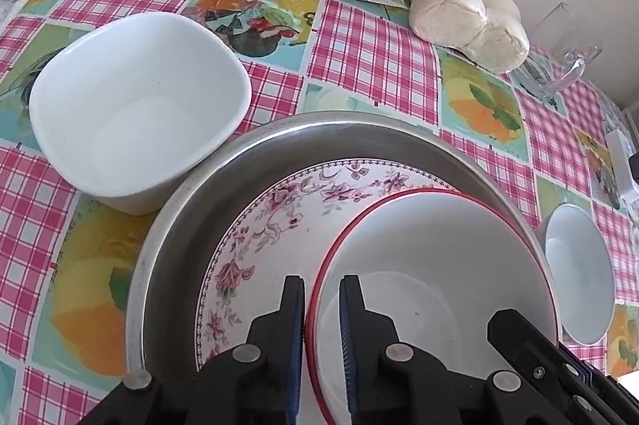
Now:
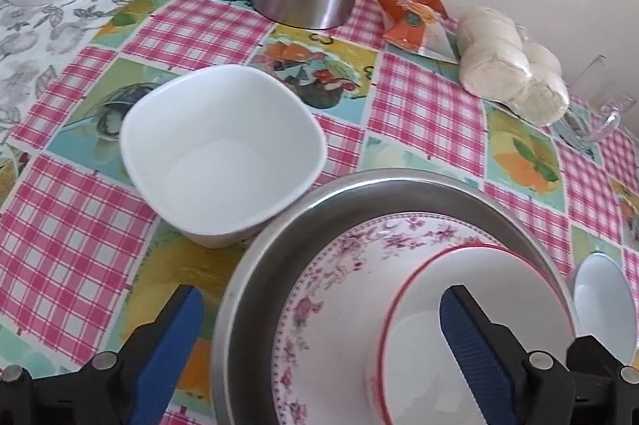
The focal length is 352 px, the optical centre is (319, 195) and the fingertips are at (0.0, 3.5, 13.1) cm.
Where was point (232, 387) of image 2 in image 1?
[151, 372]
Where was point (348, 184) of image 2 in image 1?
[278, 130]
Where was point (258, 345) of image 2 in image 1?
[182, 322]
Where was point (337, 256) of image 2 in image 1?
[266, 212]
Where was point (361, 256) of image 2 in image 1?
[296, 211]
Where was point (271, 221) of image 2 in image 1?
[188, 175]
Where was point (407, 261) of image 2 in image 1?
[352, 215]
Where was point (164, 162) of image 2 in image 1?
[83, 125]
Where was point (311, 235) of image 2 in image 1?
[237, 190]
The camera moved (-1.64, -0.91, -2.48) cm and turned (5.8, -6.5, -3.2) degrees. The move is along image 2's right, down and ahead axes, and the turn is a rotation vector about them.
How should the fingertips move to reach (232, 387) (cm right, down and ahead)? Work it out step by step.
Same point in image 1: (151, 372)
Lens distortion: too large to triangulate
Depth ≈ 13.2 cm
Right of the camera ≈ -3.8 cm
Down from the camera ≈ 8.3 cm
From the fingertips = (right, down, depth) - fingertips = (-3.8, 8.3, 13.2) - (0.0, 3.5, 13.1) = (-3.8, 4.8, 0.1) cm
Between the fingers? no
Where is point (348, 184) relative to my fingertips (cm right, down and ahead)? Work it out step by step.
Same point in image 1: (278, 130)
Lens distortion: small
With the camera's turn undone = (278, 130) rotated by (-5.8, 6.5, 3.2) degrees = (321, 166)
Shift in x = 321 - 348 = -27 px
Pixels from centre = 321 - 319 = 2 px
Depth = (focal length × move right - pixels from centre × move ahead) / shift = (352 × (-1.64) - 2 × (-2.48)) / (-27) = (-577.28 - (-4.96)) / (-27) = -572.32 / (-27) = 21.2 cm
Right of the camera = (x - centre x) × depth / focal length = (348 - 319) × 21.2 / 352 = 1.7 cm
Down from the camera = (y - centre y) × depth / focal length = (184 - 195) × 21.2 / 352 = -0.7 cm
From the fingertips = (right, down, depth) - fingertips = (1.7, -0.7, 21.2) - (0.0, 3.5, 13.1) = (1.7, -4.2, 8.1) cm
Between the fingers? no
